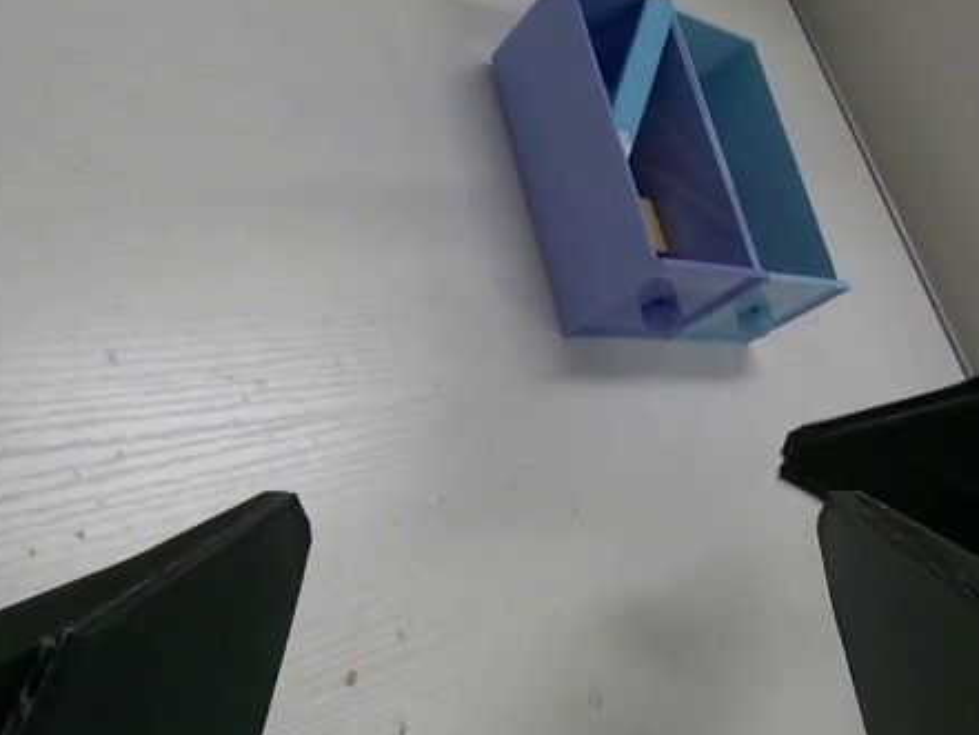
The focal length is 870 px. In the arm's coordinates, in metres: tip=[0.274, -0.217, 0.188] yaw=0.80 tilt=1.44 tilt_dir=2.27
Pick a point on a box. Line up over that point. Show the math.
Box: pixel (589, 158)
Where the gripper would land: (231, 689)
Offset right in the picture ≈ 0.100 m
Offset up in the picture ≈ 0.246 m
Picture right, in the arm's axes = (cos(yaw), sin(yaw)) = (cos(0.80), sin(0.80)) = (0.697, 0.717)
Picture up, in the arm's axes = (-sin(yaw), cos(yaw)) = (-0.717, 0.697)
Move = offset right × picture right + offset up × picture up = 0.100 × (0.697, 0.717) + 0.246 × (-0.717, 0.697) = (-0.107, 0.243) m
Goal = tip + move = (0.274, -0.217) + (-0.107, 0.243) = (0.167, 0.026) m
Length of the move = √((-0.107)² + 0.243²) = 0.266 m
Lined up before the move (within 0.02 m)? 0.266 ≥ 0.02, so no
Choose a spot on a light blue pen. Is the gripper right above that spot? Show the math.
Light blue pen: pixel (638, 65)
Where the gripper would land: (231, 689)
Offset right in the picture ≈ 0.117 m
Offset up in the picture ≈ 0.306 m
Picture right, in the arm's axes = (cos(yaw), sin(yaw)) = (cos(0.80), sin(0.80)) = (0.697, 0.717)
Picture up, in the arm's axes = (-sin(yaw), cos(yaw)) = (-0.717, 0.697)
Move = offset right × picture right + offset up × picture up = 0.117 × (0.697, 0.717) + 0.306 × (-0.717, 0.697) = (-0.138, 0.297) m
Goal = tip + move = (0.274, -0.217) + (-0.138, 0.297) = (0.136, 0.080) m
Length of the move = √((-0.138)² + 0.297²) = 0.327 m
Lined up (within 0.02 m)? 0.327 ≥ 0.02, so no
